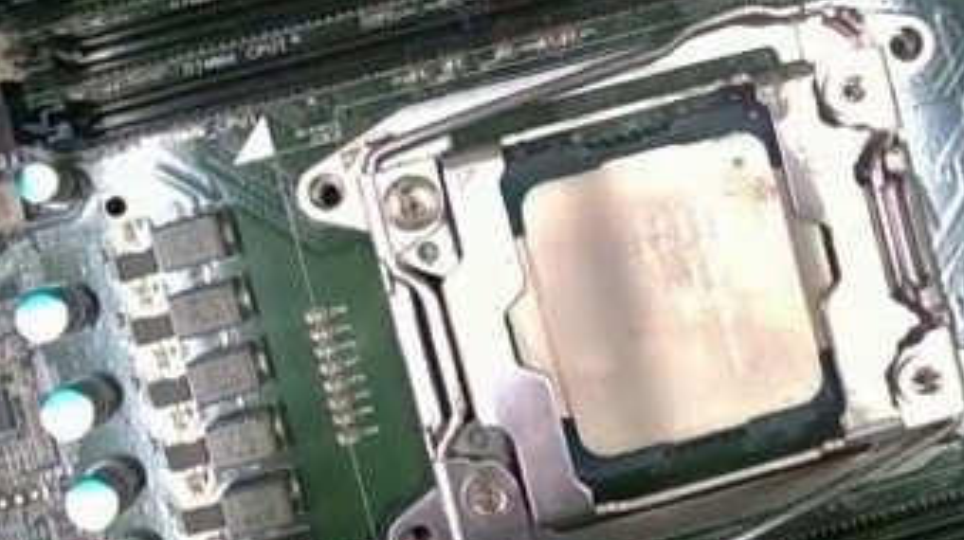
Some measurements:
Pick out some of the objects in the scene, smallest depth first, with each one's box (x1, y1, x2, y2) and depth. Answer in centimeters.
- cylindrical capacitor: [14, 284, 97, 347], 16.7 cm
- cylindrical capacitor: [14, 159, 88, 210], 16.7 cm
- cylindrical capacitor: [40, 375, 122, 443], 16.8 cm
- cylindrical capacitor: [63, 458, 142, 534], 16.8 cm

